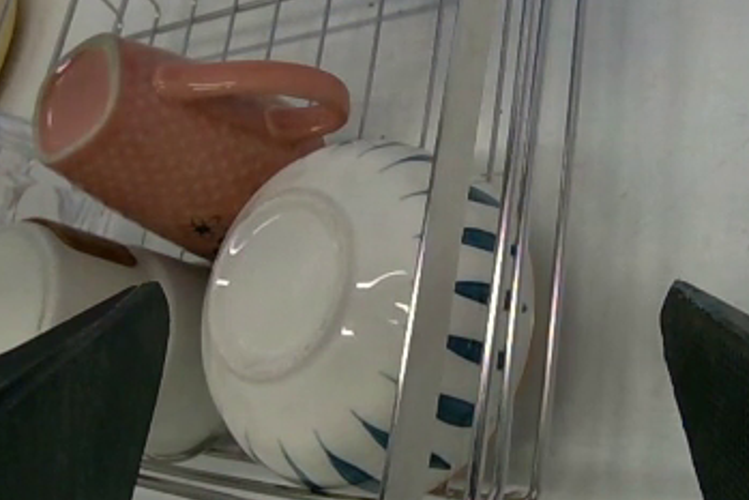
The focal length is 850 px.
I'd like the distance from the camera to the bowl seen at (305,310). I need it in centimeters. Somewhere near 22.6cm.
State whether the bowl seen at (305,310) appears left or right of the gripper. Left.
